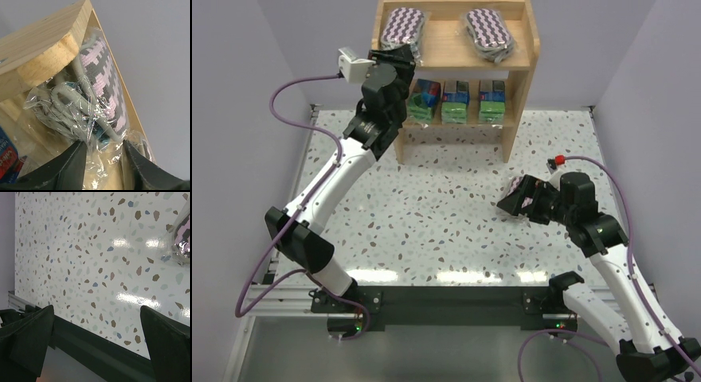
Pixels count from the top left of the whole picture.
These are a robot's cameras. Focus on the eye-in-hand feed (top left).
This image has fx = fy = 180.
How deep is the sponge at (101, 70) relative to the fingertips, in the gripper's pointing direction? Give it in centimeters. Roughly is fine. 5 centimeters
